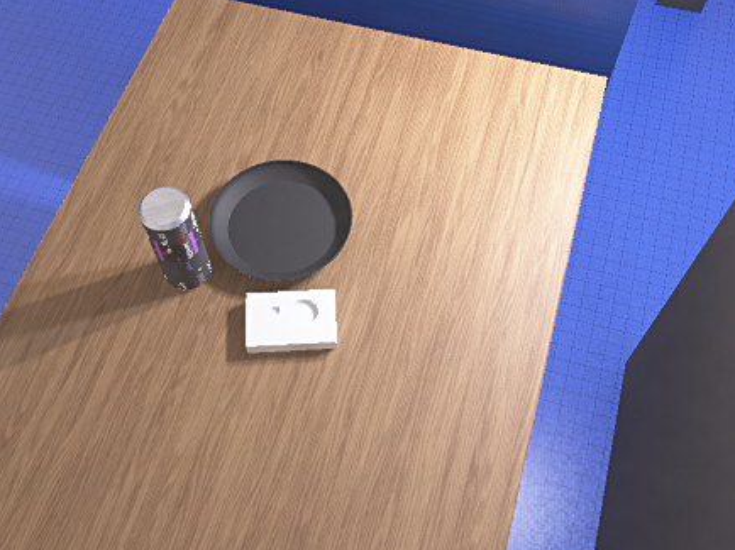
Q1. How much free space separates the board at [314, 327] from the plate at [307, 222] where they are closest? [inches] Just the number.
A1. 0.5

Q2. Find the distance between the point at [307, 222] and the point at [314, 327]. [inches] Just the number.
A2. 5.7

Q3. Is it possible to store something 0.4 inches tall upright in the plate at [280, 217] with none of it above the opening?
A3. yep

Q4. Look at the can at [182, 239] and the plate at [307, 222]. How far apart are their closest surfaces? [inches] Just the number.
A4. 0.4

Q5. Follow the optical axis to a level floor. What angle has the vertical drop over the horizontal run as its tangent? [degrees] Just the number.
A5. 61

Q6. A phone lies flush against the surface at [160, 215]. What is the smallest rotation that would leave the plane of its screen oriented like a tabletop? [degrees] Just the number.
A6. 1

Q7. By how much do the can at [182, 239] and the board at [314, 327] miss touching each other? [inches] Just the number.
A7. 2.1

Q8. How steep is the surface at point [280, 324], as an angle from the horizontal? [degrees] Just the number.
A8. 2

